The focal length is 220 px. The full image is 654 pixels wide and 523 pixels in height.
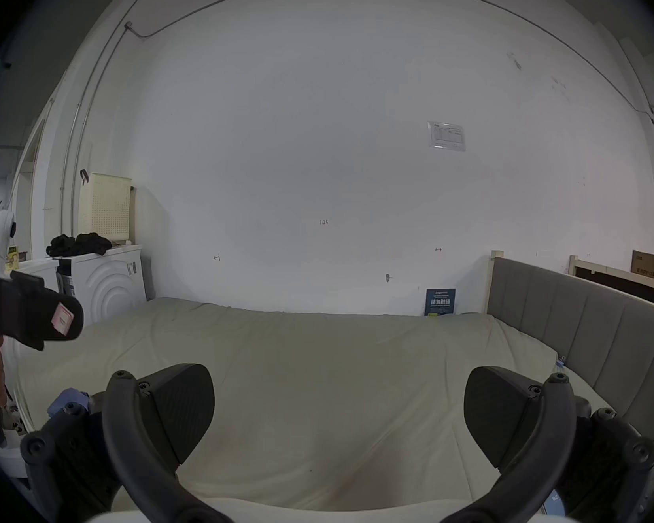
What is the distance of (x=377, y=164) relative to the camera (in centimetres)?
108.3

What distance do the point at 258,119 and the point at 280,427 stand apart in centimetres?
142.3

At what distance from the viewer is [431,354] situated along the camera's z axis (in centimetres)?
68.4

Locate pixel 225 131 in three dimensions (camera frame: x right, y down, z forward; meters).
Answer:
(-0.629, -0.791, 1.141)

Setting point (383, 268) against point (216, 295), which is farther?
point (216, 295)

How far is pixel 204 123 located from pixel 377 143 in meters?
1.11

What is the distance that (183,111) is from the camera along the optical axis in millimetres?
1150

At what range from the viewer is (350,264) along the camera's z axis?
46.18 inches

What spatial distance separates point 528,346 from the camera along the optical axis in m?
0.56

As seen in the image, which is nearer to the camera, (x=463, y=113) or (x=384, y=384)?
(x=384, y=384)

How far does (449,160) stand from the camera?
1.03 m

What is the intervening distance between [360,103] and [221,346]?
1354mm

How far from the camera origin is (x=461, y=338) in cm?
76.7

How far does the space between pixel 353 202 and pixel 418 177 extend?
377 millimetres

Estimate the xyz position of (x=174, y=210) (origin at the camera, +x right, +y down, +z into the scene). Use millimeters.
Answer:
(-1013, -337, 1251)

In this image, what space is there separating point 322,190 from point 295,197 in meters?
0.15

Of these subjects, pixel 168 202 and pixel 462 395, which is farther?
pixel 168 202

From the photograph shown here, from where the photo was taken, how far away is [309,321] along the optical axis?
3.328ft

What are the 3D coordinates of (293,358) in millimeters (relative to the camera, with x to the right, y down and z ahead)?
(-116, 325, 707)

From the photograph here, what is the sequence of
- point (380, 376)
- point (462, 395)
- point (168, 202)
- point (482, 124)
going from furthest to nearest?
point (168, 202)
point (482, 124)
point (380, 376)
point (462, 395)

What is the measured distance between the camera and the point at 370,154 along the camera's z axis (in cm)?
107.9

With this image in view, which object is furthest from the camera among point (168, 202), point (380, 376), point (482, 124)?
point (168, 202)

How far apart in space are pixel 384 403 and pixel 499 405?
0.54 m
